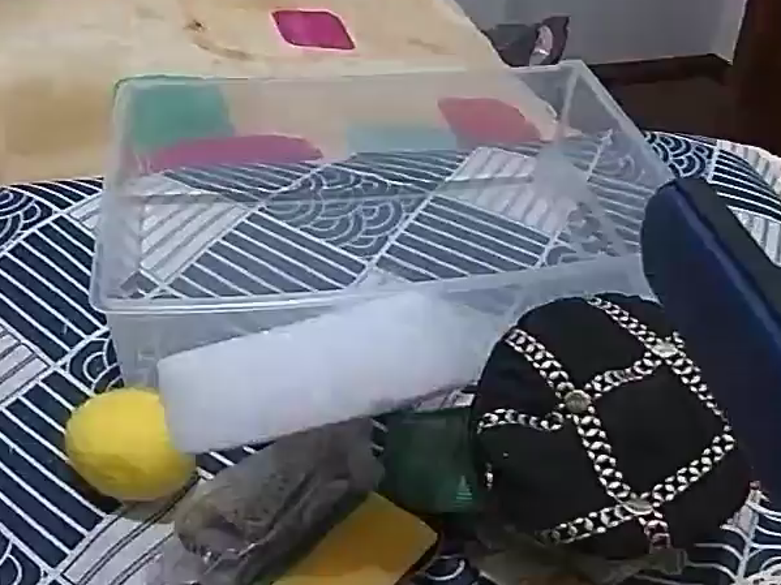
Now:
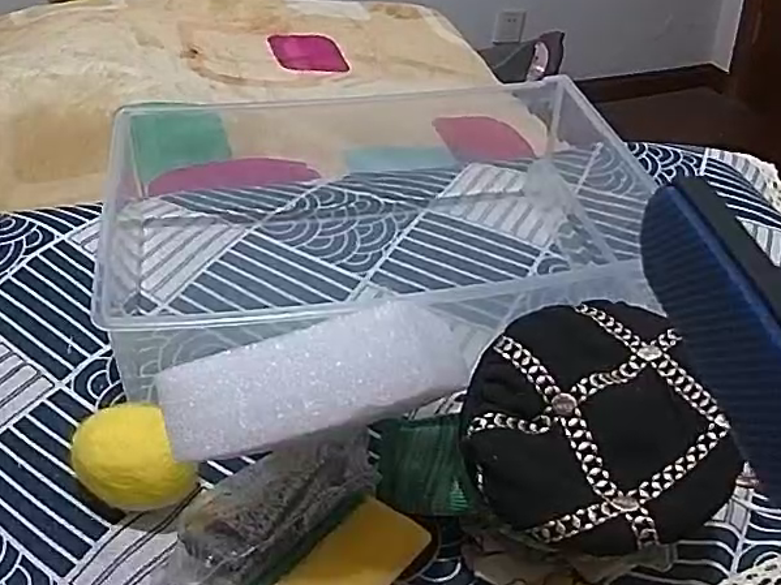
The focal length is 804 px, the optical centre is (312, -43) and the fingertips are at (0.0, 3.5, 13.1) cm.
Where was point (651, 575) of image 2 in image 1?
[658, 578]
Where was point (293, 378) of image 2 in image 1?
[299, 368]
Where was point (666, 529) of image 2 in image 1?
[681, 533]
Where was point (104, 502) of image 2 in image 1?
[99, 490]
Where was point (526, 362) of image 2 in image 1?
[539, 357]
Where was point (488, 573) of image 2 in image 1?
[492, 573]
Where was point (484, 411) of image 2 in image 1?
[495, 406]
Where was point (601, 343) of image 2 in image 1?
[615, 338]
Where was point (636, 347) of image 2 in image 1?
[651, 343]
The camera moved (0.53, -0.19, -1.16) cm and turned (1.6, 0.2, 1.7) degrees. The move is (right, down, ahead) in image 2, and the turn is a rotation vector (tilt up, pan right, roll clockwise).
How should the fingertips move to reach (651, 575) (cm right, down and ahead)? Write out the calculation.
In image 1: (658, 578)
Lens distortion: too large to triangulate
Depth by eye ~ 21.3 cm
Right of the camera ~ 12.6 cm
Down from the camera ~ 23.1 cm
From the fingertips = (right, down, depth) - fingertips = (12.6, 23.1, 21.3) - (0.0, 3.5, 13.1) = (12.6, 19.6, 8.2) cm
Between the fingers? no
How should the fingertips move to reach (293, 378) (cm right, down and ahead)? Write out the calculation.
In image 1: (299, 368)
Lens distortion: too large to triangulate
Depth by eye ~ 19.8 cm
Right of the camera ~ -0.5 cm
Down from the camera ~ 11.5 cm
From the fingertips = (right, down, depth) - fingertips = (-0.5, 11.5, 19.8) - (0.0, 3.5, 13.1) = (-0.5, 8.0, 6.7) cm
Between the fingers? no
